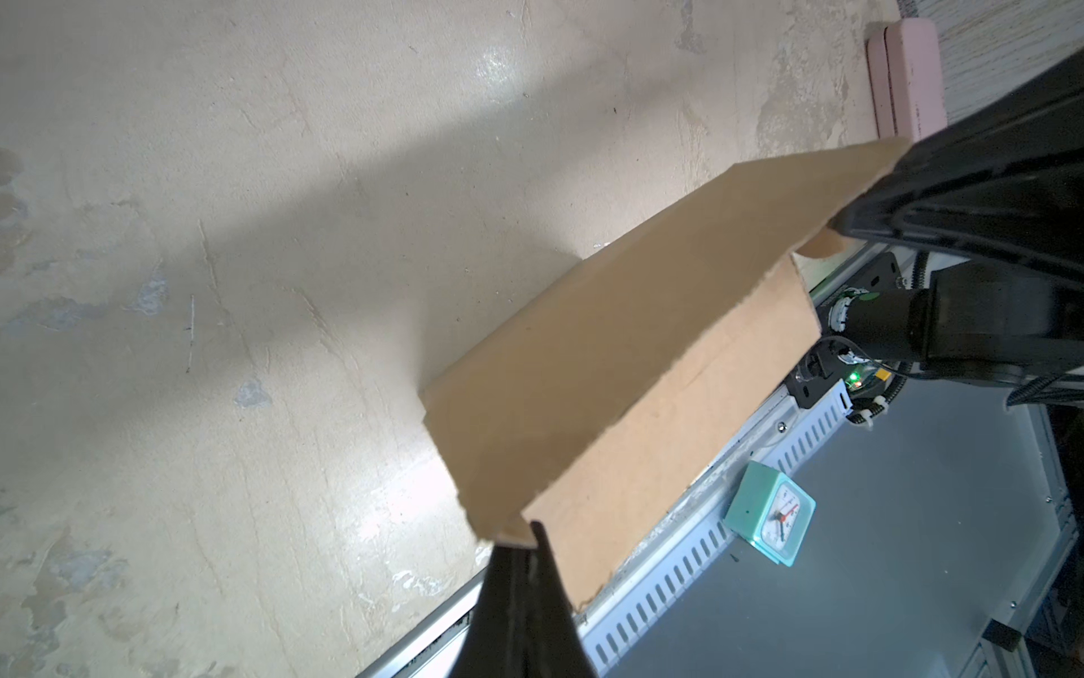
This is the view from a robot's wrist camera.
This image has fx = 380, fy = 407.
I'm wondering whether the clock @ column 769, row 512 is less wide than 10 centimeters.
yes
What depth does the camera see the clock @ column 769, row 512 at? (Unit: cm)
32.2
